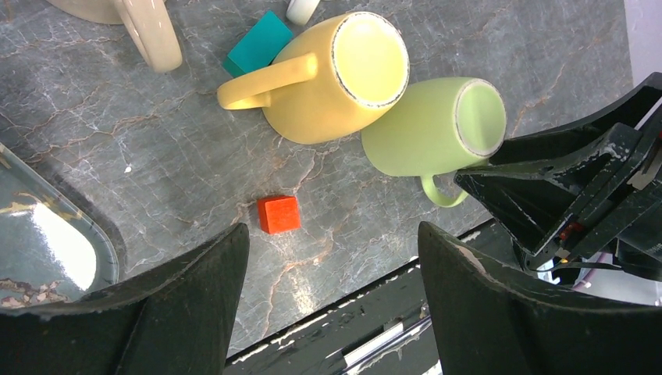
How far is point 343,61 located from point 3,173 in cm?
20.9

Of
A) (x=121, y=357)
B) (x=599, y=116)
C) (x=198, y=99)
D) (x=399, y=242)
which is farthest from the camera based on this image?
(x=399, y=242)

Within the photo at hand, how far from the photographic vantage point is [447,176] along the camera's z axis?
14.39 inches

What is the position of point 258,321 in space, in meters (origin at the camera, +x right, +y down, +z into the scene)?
(-0.063, 0.108, 0.274)

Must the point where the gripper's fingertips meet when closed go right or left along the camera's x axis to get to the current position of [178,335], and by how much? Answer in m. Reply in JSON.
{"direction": "left", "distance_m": 0.037}

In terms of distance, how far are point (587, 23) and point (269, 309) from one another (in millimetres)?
578

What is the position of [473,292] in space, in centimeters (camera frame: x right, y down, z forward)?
(3.7, 2.8, 9.0)

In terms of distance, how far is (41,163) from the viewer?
20.9cm

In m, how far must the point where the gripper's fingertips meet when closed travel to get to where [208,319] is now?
0.064

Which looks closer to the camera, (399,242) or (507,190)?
(507,190)

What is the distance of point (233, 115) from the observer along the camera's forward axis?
261 millimetres

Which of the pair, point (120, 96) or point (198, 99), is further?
point (198, 99)

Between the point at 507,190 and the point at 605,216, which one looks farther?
the point at 507,190

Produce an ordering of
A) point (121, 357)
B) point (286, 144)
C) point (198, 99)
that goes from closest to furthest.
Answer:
point (121, 357)
point (198, 99)
point (286, 144)

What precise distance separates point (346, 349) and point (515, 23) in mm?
423

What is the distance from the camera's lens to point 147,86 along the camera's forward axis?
23.3cm

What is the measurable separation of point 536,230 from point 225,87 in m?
0.231

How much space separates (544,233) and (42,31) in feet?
1.131

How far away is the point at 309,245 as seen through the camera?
0.961ft

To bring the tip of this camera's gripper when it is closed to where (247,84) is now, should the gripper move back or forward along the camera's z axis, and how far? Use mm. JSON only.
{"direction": "forward", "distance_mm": 61}

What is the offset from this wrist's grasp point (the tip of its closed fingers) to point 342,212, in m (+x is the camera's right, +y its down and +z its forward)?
(0.007, 0.003, 0.158)

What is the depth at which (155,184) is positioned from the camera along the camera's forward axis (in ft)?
0.780

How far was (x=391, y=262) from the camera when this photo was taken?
0.334 meters

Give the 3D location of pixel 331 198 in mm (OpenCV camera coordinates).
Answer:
(-4, 8, 301)

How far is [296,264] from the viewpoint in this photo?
0.288 meters

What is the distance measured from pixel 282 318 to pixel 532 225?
0.206 metres

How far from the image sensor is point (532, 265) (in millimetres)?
422
